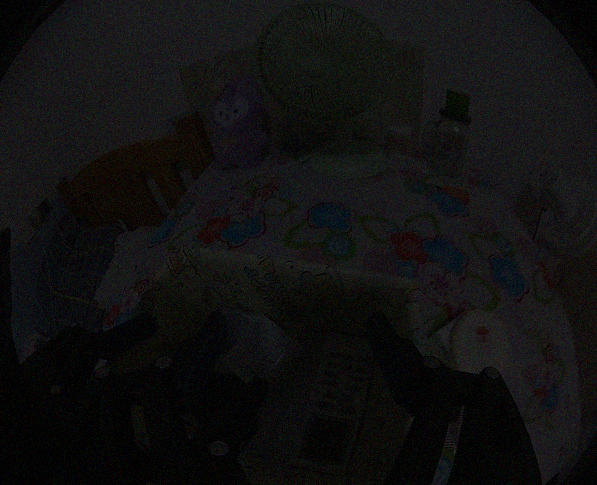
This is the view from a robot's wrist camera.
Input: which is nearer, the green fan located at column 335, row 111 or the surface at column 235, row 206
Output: the green fan located at column 335, row 111
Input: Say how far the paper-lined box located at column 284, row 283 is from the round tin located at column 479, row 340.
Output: roughly 19 cm
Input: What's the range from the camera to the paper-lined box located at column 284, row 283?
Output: I'd estimate 17 cm.
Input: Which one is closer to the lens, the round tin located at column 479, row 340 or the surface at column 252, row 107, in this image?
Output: The nearer one is the round tin located at column 479, row 340.
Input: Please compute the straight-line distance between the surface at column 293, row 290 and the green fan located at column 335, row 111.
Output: Close to 29 cm.
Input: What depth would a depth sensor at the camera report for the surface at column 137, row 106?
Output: Close to 45 cm.
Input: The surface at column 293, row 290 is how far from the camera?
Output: That's 17 cm.
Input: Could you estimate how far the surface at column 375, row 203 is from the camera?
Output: 35 cm.
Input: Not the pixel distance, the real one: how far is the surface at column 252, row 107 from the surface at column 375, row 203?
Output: About 33 cm apart.
